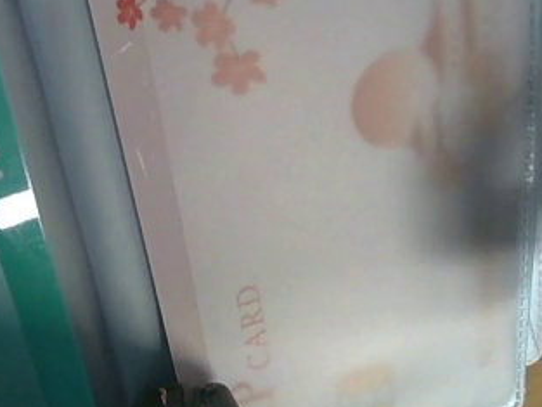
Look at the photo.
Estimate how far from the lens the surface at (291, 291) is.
about 9.4 centimeters

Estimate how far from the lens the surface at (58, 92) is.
about 7.0 centimeters

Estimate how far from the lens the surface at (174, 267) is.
about 8.4 centimeters

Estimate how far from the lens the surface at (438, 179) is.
about 9.8 centimeters

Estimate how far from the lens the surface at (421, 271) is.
about 10.3 centimeters

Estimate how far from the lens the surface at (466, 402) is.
about 11.8 centimeters

